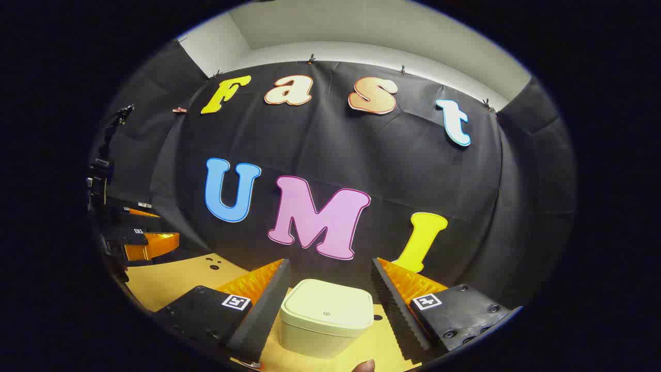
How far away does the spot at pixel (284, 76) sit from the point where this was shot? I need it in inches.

23 in

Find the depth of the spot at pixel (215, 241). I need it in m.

0.68 m

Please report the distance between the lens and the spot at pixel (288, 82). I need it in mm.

594 mm

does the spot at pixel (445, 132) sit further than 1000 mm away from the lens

no

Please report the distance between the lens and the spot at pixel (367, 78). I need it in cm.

56 cm

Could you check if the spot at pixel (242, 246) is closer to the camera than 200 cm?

yes

